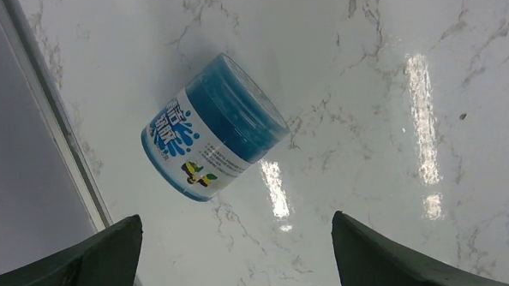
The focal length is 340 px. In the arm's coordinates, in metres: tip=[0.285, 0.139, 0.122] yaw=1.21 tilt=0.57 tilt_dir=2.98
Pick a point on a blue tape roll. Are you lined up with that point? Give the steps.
Blue tape roll: pixel (213, 128)
Spot straight below the gripper: (256, 158)
Error right in the picture ~ -0.019 m
Error up in the picture ~ 0.034 m
Picture right, in the arm's axes = (cos(yaw), sin(yaw)) = (cos(1.21), sin(1.21)) = (0.353, 0.936)
Picture up, in the arm's axes = (-sin(yaw), cos(yaw)) = (-0.936, 0.353)
Move = error right * picture right + error up * picture up = -0.019 * (0.353, 0.936) + 0.034 * (-0.936, 0.353) = (-0.039, -0.006) m
Target = tip + move = (0.285, 0.139) + (-0.039, -0.006) = (0.246, 0.133) m
Length of the move = sqrt((-0.039)**2 + (-0.006)**2) = 0.039 m
Lined up (within 0.02 m)? 0.039 >= 0.02, so no
